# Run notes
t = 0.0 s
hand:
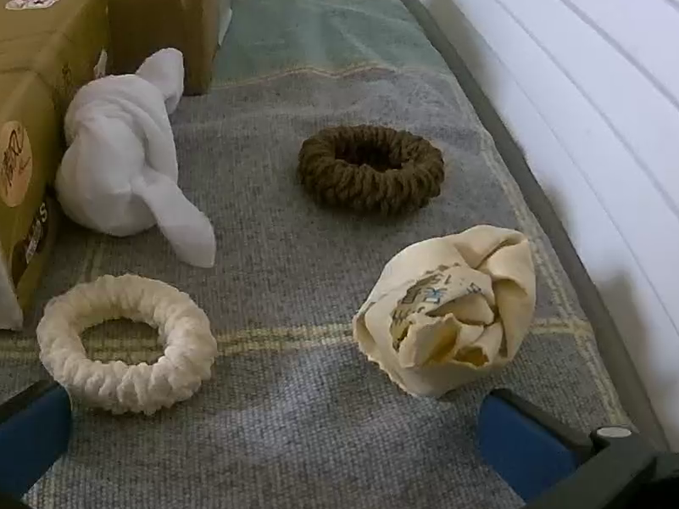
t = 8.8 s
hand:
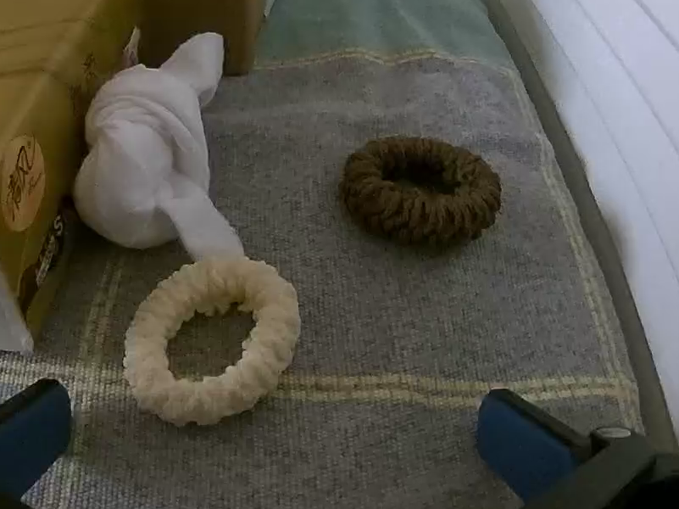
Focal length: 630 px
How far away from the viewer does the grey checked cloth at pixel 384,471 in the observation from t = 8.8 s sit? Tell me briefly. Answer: Roughly 0.142 m from the viewpoint.
